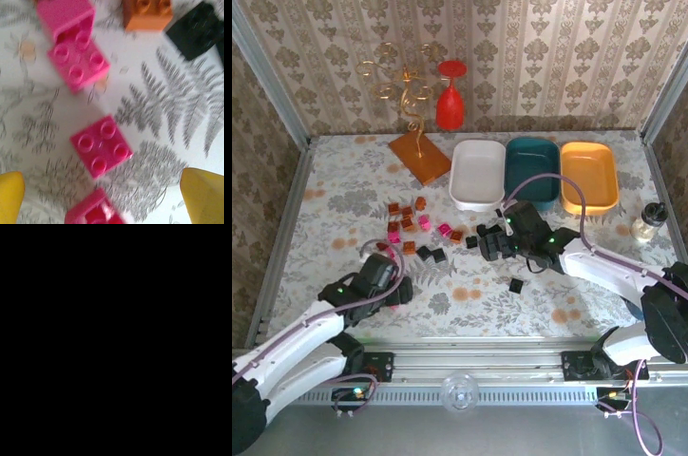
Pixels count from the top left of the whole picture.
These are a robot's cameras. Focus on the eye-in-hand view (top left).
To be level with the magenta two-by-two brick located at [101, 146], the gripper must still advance 26 millimetres.
